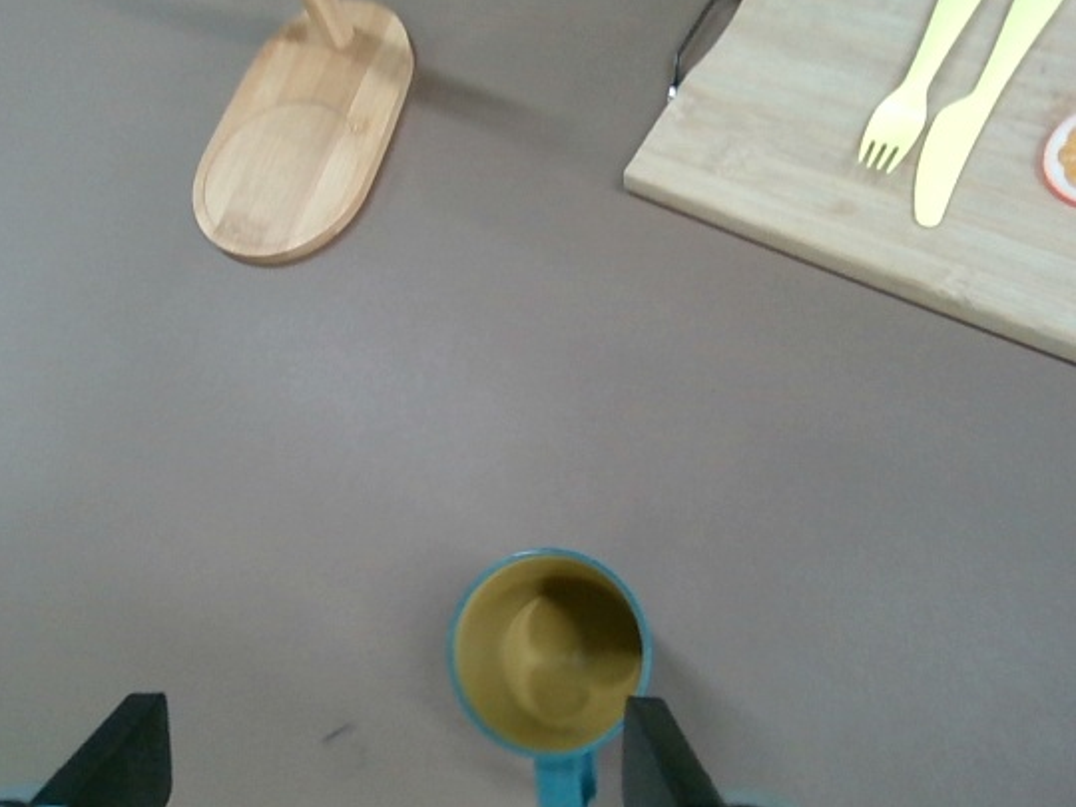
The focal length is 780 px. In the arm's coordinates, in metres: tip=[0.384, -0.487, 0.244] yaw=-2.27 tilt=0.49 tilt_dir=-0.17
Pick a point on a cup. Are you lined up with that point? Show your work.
Cup: pixel (546, 638)
Going straight down, the gripper lands at: (552, 722)
Offset right in the picture ~ -0.001 m
Offset up in the picture ~ 0.041 m
Picture right, in the arm's axes = (cos(yaw), sin(yaw)) = (cos(-2.27), sin(-2.27)) = (-0.644, -0.765)
Picture up, in the arm's axes = (-sin(yaw), cos(yaw)) = (0.765, -0.644)
Move = offset right * picture right + offset up * picture up = -0.001 * (-0.644, -0.765) + 0.041 * (0.765, -0.644) = (0.032, -0.026) m
Target = tip + move = (0.384, -0.487) + (0.032, -0.026) = (0.416, -0.513) m
Distance to move = sqrt(0.032**2 + (-0.026)**2) = 0.041 m
Lined up (within 0.02 m)? 0.041 >= 0.02, so no
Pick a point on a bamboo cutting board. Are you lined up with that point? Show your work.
Bamboo cutting board: pixel (750, 152)
Going straight down, the gripper lands at: (552, 722)
Offset right in the picture ~ 0.134 m
Offset up in the picture ~ 0.306 m
Picture right, in the arm's axes = (cos(yaw), sin(yaw)) = (cos(-2.27), sin(-2.27)) = (-0.644, -0.765)
Picture up, in the arm's axes = (-sin(yaw), cos(yaw)) = (0.765, -0.644)
Move = offset right * picture right + offset up * picture up = 0.134 * (-0.644, -0.765) + 0.306 * (0.765, -0.644) = (0.148, -0.300) m
Target = tip + move = (0.384, -0.487) + (0.148, -0.300) = (0.532, -0.787) m
Distance to move = sqrt(0.148**2 + (-0.300)**2) = 0.335 m
Lined up (within 0.02 m)? 0.335 >= 0.02, so no
